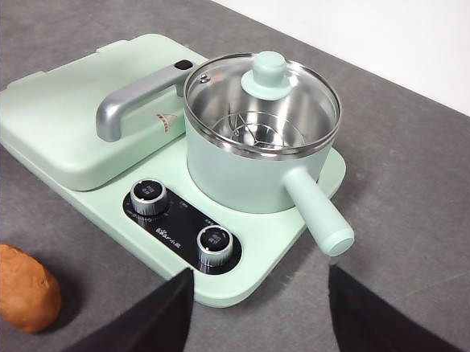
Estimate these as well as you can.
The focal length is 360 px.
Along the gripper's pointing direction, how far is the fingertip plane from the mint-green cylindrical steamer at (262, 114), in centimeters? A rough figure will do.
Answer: 26cm.
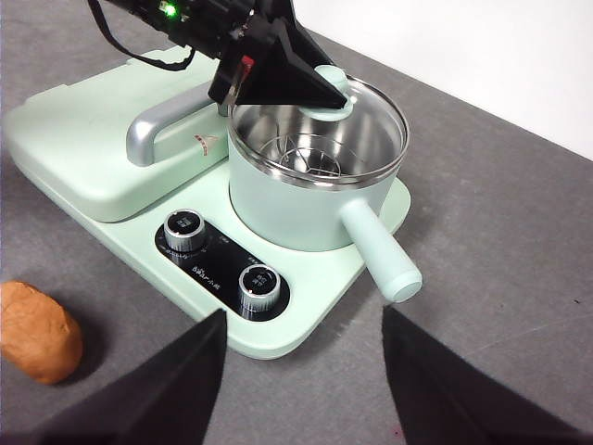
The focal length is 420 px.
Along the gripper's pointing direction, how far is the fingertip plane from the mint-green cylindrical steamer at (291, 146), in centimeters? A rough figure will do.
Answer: 29cm.
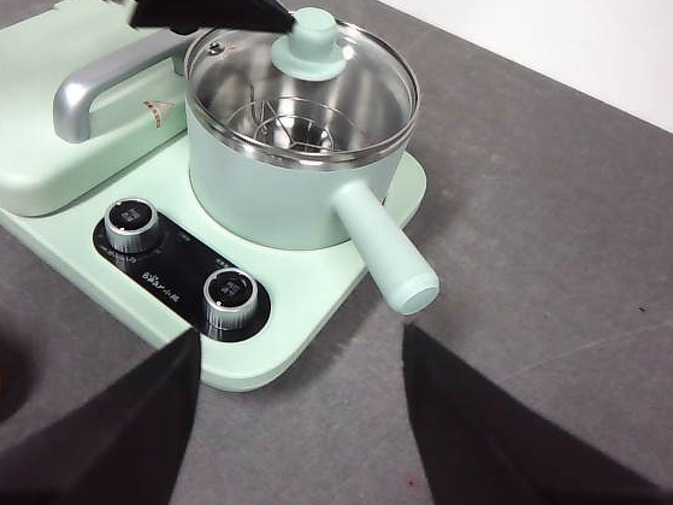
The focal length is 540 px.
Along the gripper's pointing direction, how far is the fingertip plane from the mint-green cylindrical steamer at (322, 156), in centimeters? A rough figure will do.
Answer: 20cm.
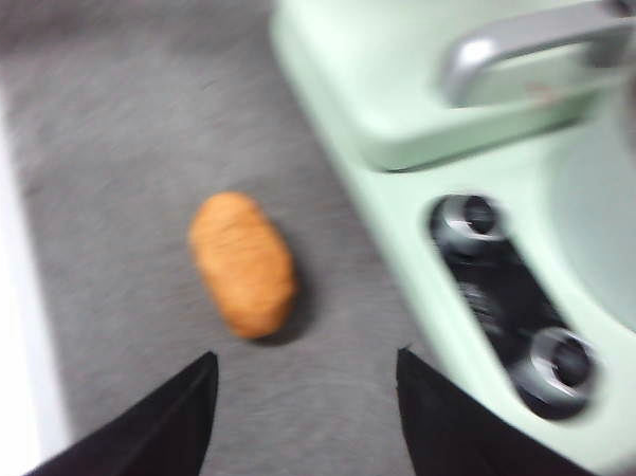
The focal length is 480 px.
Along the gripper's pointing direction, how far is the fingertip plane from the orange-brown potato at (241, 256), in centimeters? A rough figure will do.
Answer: 15cm.
